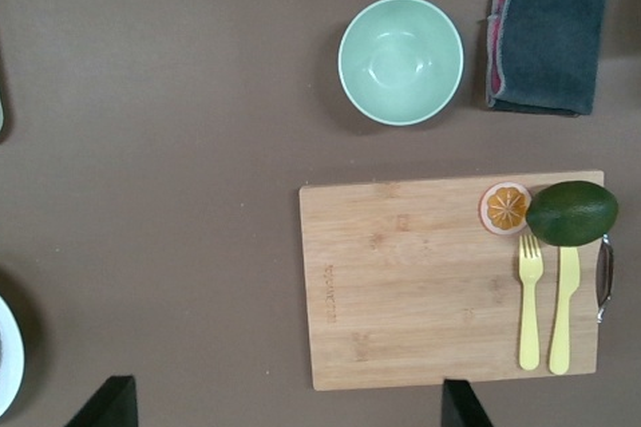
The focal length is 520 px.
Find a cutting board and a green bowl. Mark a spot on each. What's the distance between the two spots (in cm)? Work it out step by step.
Cutting board: pixel (415, 288), depth ~ 57.7 cm
Green bowl: pixel (400, 59), depth ~ 53.2 cm
Gap in the image plane ~ 24.4 cm
Depth gap = 57.7 - 53.2 = 4.5 cm
Distance = sqrt(gap in the image plane**2 + depth gap**2) = sqrt(24.4**2 + 4.5**2) = 24.8 cm
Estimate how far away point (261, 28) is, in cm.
54.2
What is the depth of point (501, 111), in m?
0.556
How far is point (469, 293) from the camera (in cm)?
57.8
